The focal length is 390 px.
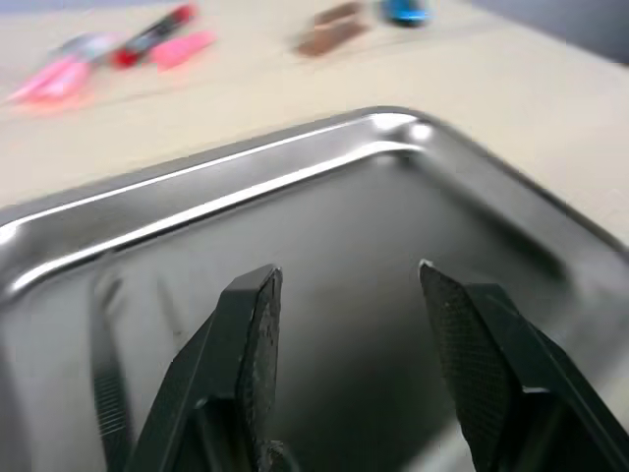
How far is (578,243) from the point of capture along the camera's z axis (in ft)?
0.786

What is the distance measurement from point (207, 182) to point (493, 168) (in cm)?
19.9

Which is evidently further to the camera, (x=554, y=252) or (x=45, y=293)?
(x=554, y=252)

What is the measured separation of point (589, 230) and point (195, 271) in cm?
23.6

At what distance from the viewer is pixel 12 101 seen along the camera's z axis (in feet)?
0.964

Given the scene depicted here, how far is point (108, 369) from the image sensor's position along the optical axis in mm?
157

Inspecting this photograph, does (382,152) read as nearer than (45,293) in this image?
No

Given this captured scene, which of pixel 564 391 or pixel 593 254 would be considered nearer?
pixel 564 391

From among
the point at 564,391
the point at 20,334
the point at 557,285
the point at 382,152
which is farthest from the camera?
the point at 382,152

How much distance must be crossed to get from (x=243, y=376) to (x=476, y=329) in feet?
0.138

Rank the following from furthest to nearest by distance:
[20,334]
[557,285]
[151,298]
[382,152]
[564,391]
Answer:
[382,152]
[557,285]
[151,298]
[20,334]
[564,391]

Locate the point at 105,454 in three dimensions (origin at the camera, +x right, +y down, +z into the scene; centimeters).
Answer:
(-7.5, 7.8, 13.6)

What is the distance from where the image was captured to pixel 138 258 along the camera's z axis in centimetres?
19.8

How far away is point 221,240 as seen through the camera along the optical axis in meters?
0.219

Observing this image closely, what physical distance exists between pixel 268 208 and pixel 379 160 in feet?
0.353

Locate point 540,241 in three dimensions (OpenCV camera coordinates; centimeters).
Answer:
(14.7, 0.3, 25.2)

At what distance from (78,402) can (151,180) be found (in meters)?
0.112

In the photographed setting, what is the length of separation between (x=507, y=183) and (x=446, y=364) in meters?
0.223

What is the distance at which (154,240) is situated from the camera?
208 millimetres

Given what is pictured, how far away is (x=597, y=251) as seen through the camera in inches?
9.15

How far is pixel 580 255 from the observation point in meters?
0.237

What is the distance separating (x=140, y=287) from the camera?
0.187 metres

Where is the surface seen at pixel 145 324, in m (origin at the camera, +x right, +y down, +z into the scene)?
(-0.076, 0.039, 0.174)
